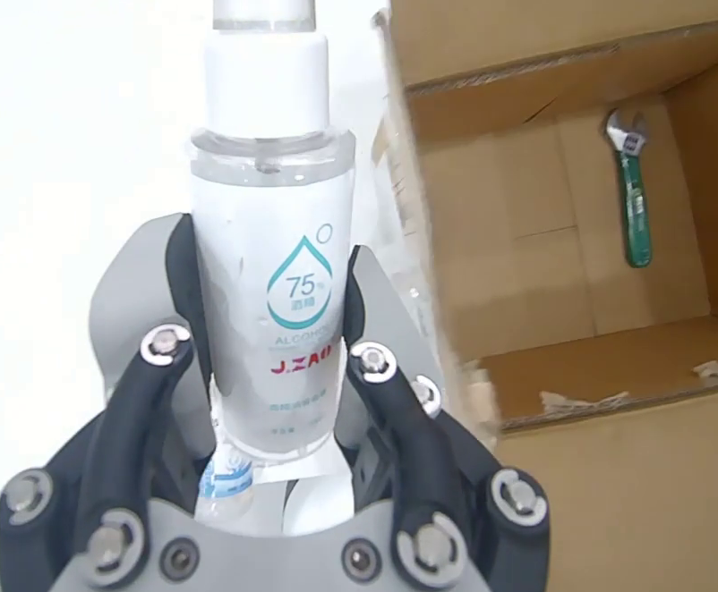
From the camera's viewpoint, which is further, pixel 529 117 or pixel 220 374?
pixel 529 117

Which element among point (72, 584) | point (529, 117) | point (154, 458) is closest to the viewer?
point (72, 584)

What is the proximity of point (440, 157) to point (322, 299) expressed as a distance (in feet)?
1.157

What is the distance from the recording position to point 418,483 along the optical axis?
7.5 cm

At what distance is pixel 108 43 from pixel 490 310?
0.489 metres

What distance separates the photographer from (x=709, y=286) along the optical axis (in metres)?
0.415

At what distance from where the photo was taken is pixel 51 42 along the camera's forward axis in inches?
15.45

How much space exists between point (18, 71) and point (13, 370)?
34.1 centimetres

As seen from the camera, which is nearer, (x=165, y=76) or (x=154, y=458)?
(x=154, y=458)

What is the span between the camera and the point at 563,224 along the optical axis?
426 millimetres

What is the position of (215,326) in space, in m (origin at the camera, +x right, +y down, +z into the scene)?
(-0.038, 0.009, 0.112)

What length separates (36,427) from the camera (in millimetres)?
426

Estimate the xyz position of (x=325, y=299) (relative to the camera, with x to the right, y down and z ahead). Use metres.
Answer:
(-0.009, 0.001, 0.111)

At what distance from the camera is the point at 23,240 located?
40.8cm

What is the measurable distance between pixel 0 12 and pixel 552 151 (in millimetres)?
615

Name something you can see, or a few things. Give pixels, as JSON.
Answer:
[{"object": "clear spray bottle", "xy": [270, 184]}]

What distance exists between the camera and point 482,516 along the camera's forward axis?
0.079 metres

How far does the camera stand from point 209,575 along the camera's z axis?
0.188ft
